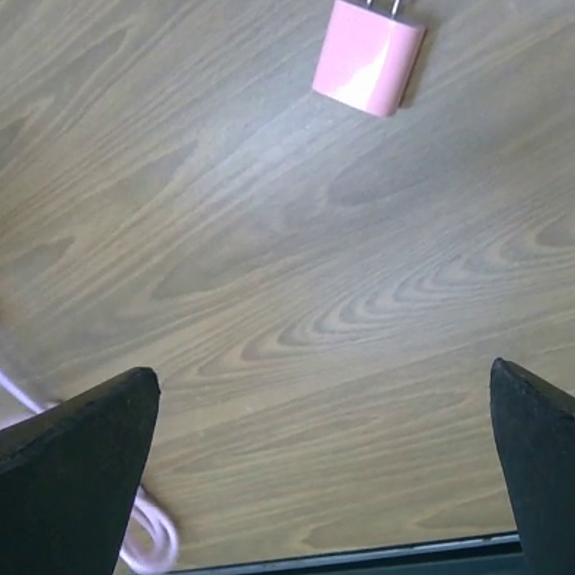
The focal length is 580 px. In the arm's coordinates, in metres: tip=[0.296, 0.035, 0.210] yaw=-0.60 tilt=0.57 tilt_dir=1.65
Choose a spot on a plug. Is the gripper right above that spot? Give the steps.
Plug: at (370, 45)
Going straight down, the gripper lands at: (461, 198)
Offset right in the image ≈ -0.040 m
Offset up in the image ≈ 0.074 m
Image right, in the arm's axes = (cos(yaw), sin(yaw)) = (cos(-0.60), sin(-0.60)) = (0.825, -0.565)
Image up, in the arm's axes = (-sin(yaw), cos(yaw)) = (0.565, 0.825)
Move = offset right · image right + offset up · image up = -0.040 · (0.825, -0.565) + 0.074 · (0.565, 0.825) = (0.009, 0.084) m
New position = tip + move = (0.296, 0.035) + (0.009, 0.084) = (0.305, 0.119) m
Length of the move = √(0.009² + 0.084²) = 0.084 m
Lined up (within 0.02 m)? 0.084 ≥ 0.02, so no
